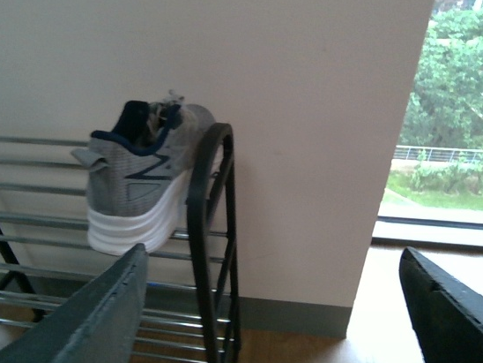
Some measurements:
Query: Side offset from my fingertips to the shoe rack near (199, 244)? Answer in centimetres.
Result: Looks like 5.0 cm left.
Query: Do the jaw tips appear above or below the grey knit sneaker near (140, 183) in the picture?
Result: The jaw tips appear below the grey knit sneaker near (140, 183) in the picture.
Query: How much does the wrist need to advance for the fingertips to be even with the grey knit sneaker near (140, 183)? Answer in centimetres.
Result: 20.4 cm from the fingertips.
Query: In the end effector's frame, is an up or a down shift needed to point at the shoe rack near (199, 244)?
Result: It's down in the gripper's frame.
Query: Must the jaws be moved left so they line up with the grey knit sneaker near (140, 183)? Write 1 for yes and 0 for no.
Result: 1
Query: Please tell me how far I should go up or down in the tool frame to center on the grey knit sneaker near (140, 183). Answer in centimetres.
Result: You'd move 9.9 cm down.
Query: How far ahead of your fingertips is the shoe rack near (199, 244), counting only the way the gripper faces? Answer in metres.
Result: 0.170 m or so.
